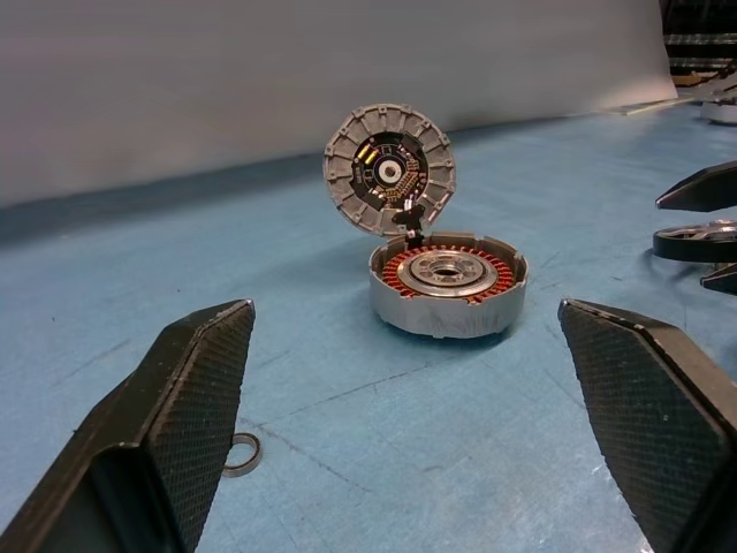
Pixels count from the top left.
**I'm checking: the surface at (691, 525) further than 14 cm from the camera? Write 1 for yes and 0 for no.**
0

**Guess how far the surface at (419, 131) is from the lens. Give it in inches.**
11.8 in

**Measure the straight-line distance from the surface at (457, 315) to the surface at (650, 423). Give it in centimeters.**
16.2 cm

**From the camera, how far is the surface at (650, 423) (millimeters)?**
72 mm

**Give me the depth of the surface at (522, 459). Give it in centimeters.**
18.1 cm

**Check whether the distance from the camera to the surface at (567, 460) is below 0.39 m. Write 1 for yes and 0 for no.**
1

